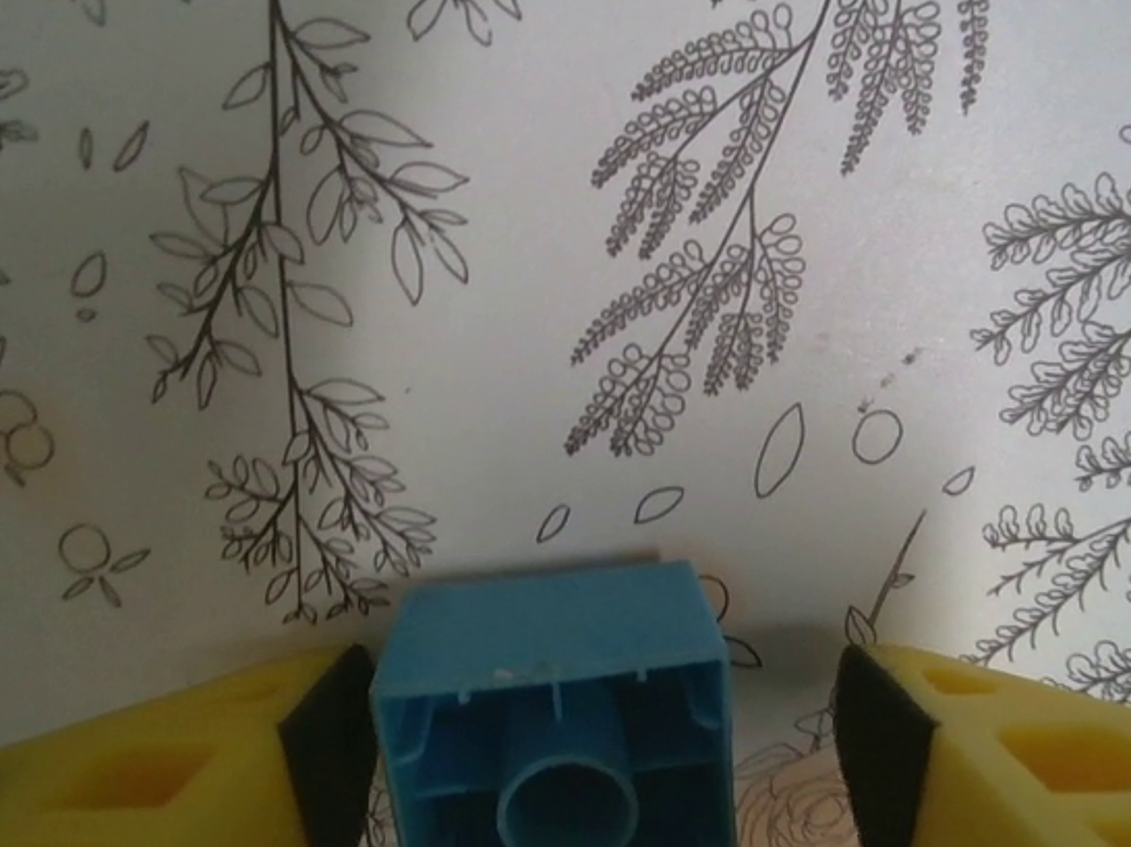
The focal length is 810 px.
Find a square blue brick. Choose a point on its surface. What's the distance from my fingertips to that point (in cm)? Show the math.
Where the fingertips would meet: at (606, 683), depth ≈ 9.4 cm
Square blue brick: at (554, 707), depth ≈ 7.6 cm
Ahead = object depth - fingertip depth = 7.6 - 9.4 = -1.8 cm
Right of the fingertips ≈ -0.5 cm
Down from the fingertips ≈ -0.4 cm
Total distance = sqrt(ahead^2 + right^2 + down^2) = sqrt((-1.8)^2 + (-0.5)^2 + (-0.4)^2) = 1.9 cm
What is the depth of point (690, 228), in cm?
8.5
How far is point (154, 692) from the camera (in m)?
0.09
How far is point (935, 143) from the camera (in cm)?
8.4
